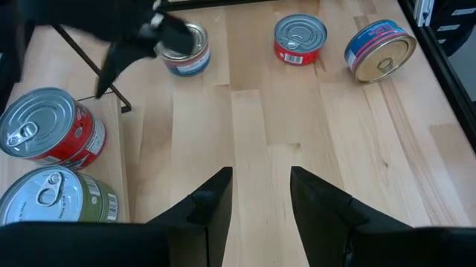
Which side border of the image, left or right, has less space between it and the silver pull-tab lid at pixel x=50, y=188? Left
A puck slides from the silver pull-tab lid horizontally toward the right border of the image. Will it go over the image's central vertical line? Yes
